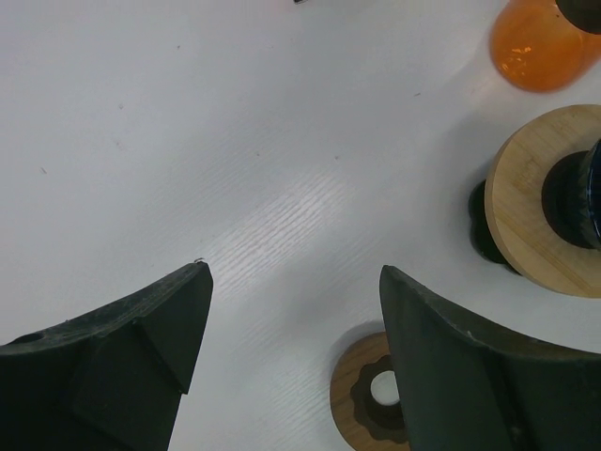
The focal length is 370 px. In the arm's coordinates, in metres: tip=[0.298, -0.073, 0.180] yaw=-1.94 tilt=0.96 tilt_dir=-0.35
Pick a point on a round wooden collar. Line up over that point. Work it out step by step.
Round wooden collar: pixel (566, 268)
Where the gripper would land: (307, 261)
Error right in the picture ≈ 0.160 m
Error up in the picture ≈ -0.001 m
Picture right, in the arm's axes = (cos(yaw), sin(yaw)) = (cos(-1.94), sin(-1.94)) = (-0.361, -0.933)
Picture up, in the arm's axes = (-sin(yaw), cos(yaw)) = (0.933, -0.361)
Move = error right * picture right + error up * picture up = 0.160 * (-0.361, -0.933) + (-0.001) * (0.933, -0.361) = (-0.059, -0.149) m
Goal = tip + move = (0.298, -0.073) + (-0.059, -0.149) = (0.239, -0.222) m
Distance to move = sqrt((-0.059)^2 + (-0.149)^2) = 0.160 m
Lined up before moving (within 0.02 m)? 0.160 >= 0.02, so no
